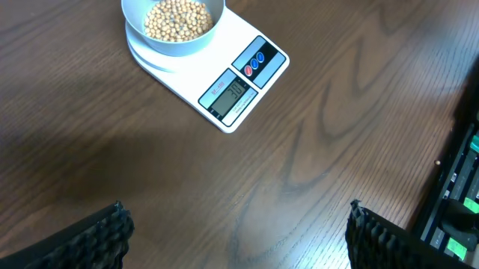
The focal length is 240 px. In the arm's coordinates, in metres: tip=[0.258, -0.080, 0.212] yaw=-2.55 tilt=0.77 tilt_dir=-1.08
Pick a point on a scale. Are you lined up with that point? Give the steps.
Scale: at (221, 78)
Where the gripper would land if lowered straight down: (223, 214)
Gap right in the picture ~ -0.008 m
Gap up in the picture ~ 0.179 m
Picture right, in the arm's axes = (cos(yaw), sin(yaw)) = (cos(-2.55), sin(-2.55)) = (-0.830, -0.558)
Picture up, in the arm's axes = (-sin(yaw), cos(yaw)) = (0.558, -0.830)
Move = gap right * picture right + gap up * picture up = -0.008 * (-0.830, -0.558) + 0.179 * (0.558, -0.830) = (0.107, -0.144) m
Target = tip + move = (0.258, -0.080) + (0.107, -0.144) = (0.365, -0.224) m
Distance to move = sqrt(0.107**2 + (-0.144)**2) = 0.179 m
Lined up (within 0.02 m)? 0.179 >= 0.02, so no
